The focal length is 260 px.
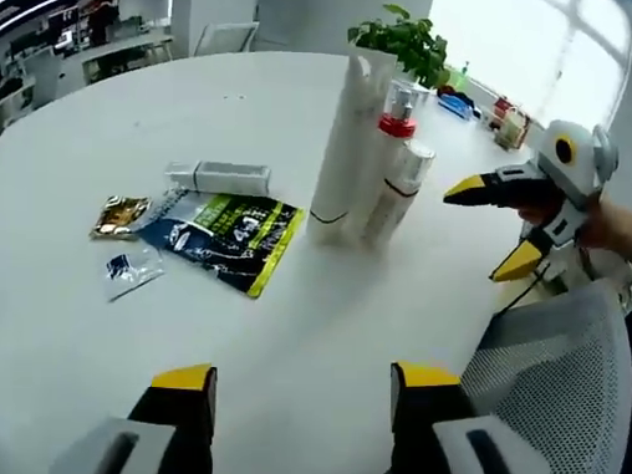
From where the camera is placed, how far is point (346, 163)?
200 mm

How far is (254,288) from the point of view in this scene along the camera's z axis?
220mm

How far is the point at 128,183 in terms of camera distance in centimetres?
27.3

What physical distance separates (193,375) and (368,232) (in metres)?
0.218

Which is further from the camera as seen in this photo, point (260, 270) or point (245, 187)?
point (245, 187)

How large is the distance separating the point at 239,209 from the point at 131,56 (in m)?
3.164

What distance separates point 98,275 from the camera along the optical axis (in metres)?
0.186

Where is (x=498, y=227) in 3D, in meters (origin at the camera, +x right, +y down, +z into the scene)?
(0.329, -0.021, 0.390)

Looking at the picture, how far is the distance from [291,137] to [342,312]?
0.302 meters

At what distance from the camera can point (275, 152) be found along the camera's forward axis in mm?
371

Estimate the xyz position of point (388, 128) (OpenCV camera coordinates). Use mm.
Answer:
(64, -94, 209)

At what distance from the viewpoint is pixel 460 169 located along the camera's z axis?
50.3cm

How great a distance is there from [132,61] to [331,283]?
334.2 cm

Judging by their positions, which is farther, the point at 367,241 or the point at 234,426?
the point at 367,241

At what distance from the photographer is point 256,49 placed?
9.572 feet

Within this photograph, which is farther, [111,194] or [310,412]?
[111,194]

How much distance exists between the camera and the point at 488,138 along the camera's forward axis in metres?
0.834
